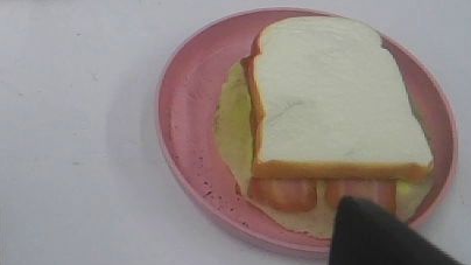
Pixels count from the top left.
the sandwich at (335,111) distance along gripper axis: 25 cm
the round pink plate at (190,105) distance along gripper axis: 31 cm
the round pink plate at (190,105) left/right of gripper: Right
